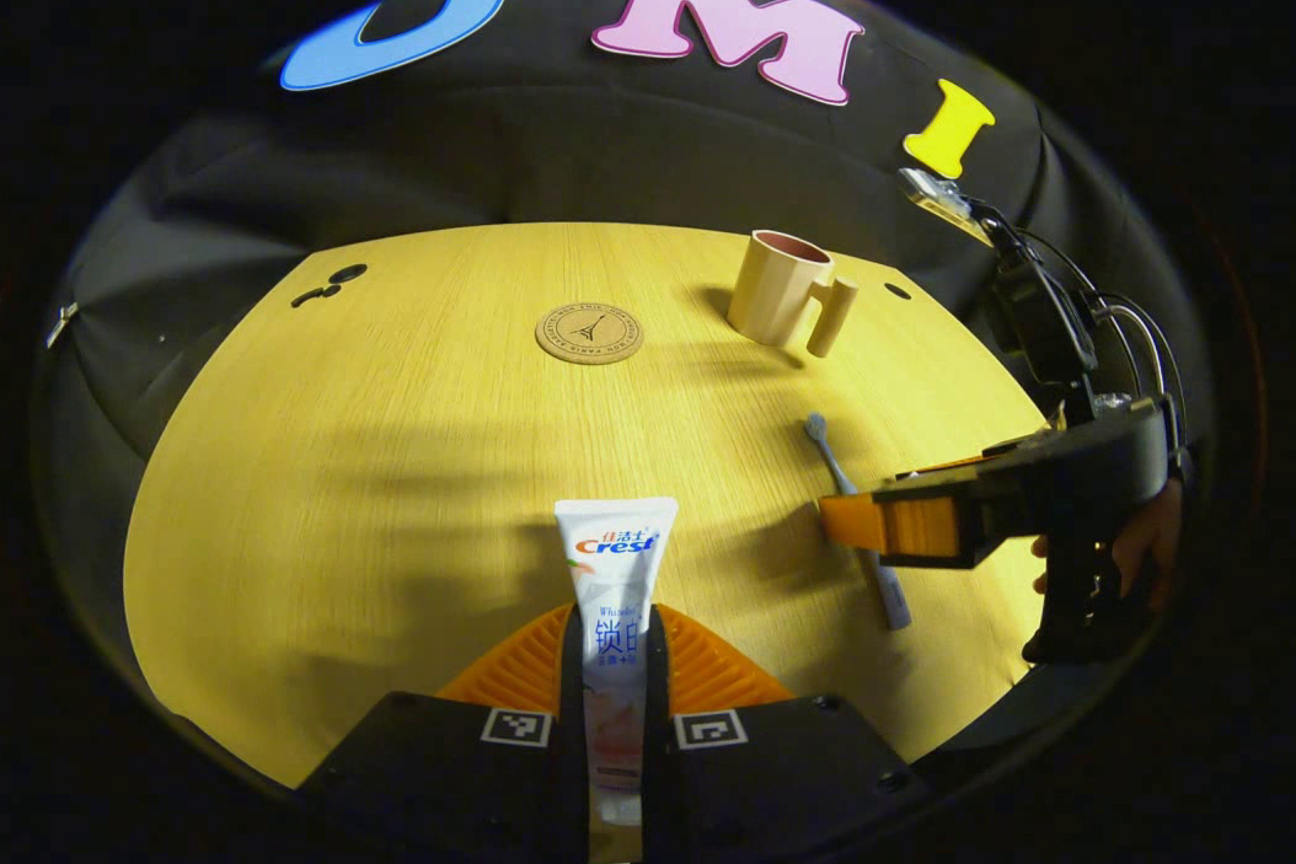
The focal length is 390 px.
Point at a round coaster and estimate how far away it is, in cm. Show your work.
Pixel: (590, 333)
Endpoints: (536, 333), (641, 333)
Size in pixels = 641 - 536 = 105 px
Physical size ≈ 8.6 cm
Depth = focal length · physical size / size in pixels = 390 · 8.6 / 105 = 31.9 cm
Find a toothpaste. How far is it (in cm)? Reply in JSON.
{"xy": [612, 530], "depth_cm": 13.0}
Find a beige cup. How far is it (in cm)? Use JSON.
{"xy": [787, 268], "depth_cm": 26.8}
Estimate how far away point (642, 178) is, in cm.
42.0
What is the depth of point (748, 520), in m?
0.216
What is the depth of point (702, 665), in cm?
9.9
